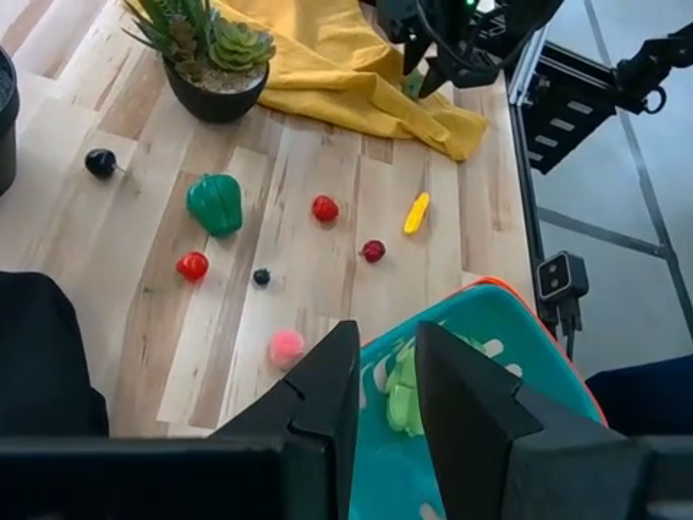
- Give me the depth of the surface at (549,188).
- 206.1 cm
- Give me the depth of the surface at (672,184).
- 245.3 cm
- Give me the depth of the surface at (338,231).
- 48.4 cm
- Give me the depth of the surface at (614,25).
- 311.7 cm
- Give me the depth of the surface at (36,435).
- 29.1 cm
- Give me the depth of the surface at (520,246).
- 56.4 cm
